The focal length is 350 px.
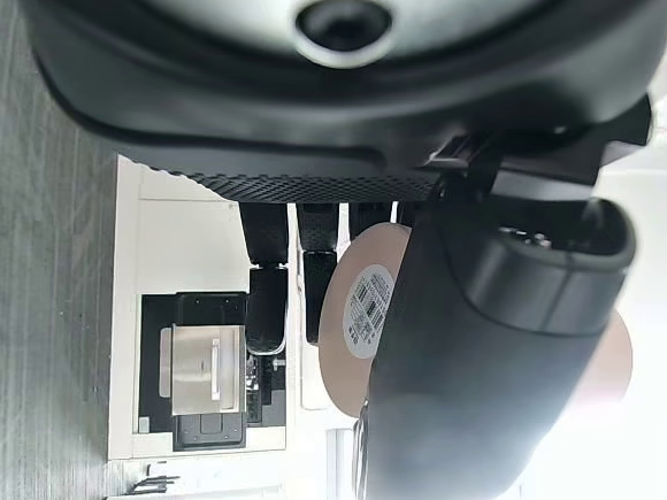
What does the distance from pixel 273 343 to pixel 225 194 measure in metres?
0.08

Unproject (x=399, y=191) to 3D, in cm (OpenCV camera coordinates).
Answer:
(1.9, -1.6, 9.8)

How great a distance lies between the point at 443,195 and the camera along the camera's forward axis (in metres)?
0.07

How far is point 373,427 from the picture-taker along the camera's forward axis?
8.6 cm

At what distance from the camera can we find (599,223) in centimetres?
6.1

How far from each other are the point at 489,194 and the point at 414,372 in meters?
0.04

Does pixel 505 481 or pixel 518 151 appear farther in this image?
pixel 505 481

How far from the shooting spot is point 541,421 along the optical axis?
0.238ft

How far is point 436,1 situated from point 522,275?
0.145 ft

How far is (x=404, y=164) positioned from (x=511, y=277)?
0.093ft

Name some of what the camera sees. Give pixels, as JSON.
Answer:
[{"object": "white sticker", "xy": [367, 306]}]

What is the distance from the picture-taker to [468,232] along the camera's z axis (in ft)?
0.21

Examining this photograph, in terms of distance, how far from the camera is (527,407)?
7.1cm

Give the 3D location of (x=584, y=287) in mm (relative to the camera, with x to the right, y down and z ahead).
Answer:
(45, 7, 60)

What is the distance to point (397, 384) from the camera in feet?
0.26

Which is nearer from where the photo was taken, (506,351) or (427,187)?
(506,351)

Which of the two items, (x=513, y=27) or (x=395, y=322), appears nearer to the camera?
(x=513, y=27)

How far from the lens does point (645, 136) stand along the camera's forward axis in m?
0.06
